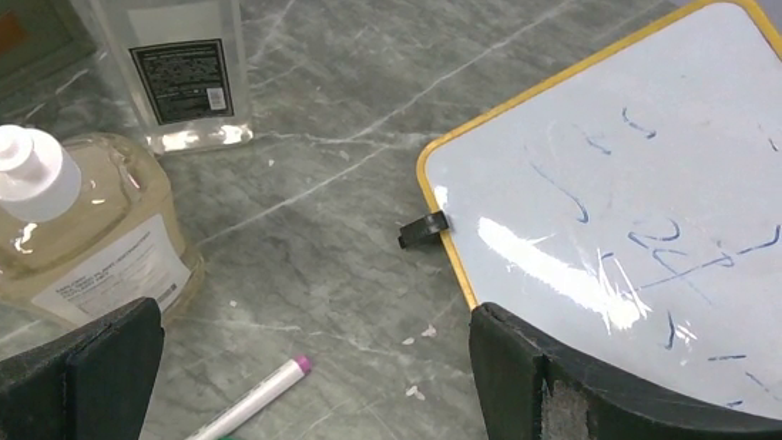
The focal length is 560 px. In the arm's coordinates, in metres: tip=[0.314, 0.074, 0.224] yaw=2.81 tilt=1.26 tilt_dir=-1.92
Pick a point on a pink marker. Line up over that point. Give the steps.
Pink marker: pixel (295, 368)
Where the gripper would land: (309, 398)
Offset right in the image: about -0.009 m
Offset up in the image: about 0.017 m
Image right, in the arm's axes = (cos(yaw), sin(yaw)) = (cos(2.81), sin(2.81)) = (-0.946, 0.326)
Image up, in the arm's axes = (-sin(yaw), cos(yaw)) = (-0.326, -0.946)
Move = offset right * image right + offset up * image up = -0.009 * (-0.946, 0.326) + 0.017 * (-0.326, -0.946) = (0.003, -0.019) m
Goal = tip + move = (0.314, 0.074) + (0.003, -0.019) = (0.317, 0.055) m
Distance to move = sqrt(0.003^2 + (-0.019)^2) = 0.019 m
Already lined up (within 0.02 m)? 0.019 < 0.02, so yes
